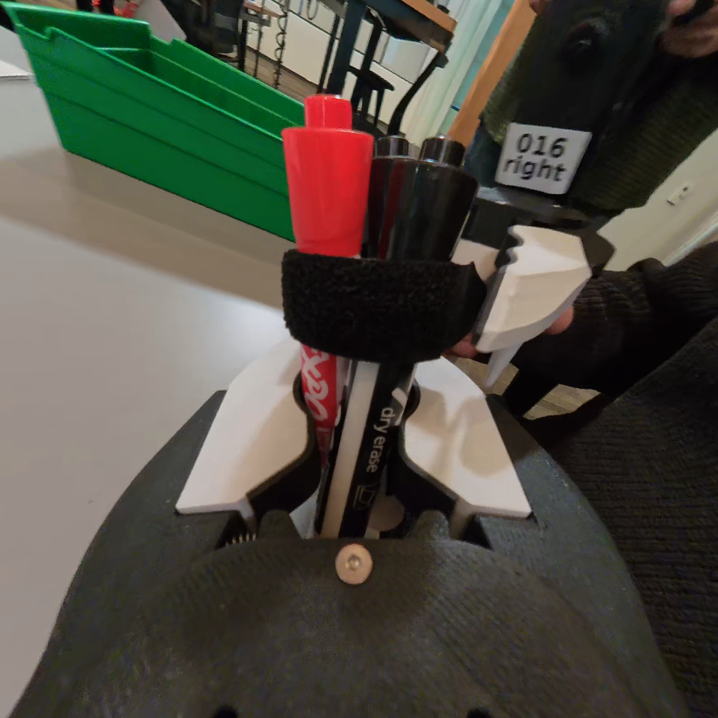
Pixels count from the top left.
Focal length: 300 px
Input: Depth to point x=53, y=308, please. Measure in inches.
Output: 7.9in
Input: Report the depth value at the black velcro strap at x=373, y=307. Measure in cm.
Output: 6.1cm
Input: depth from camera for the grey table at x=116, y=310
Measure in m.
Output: 0.218m
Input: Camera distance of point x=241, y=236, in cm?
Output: 34.2cm
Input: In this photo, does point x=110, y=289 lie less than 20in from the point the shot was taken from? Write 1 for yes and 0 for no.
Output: 1
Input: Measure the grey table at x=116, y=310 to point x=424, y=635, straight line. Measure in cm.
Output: 26.6cm
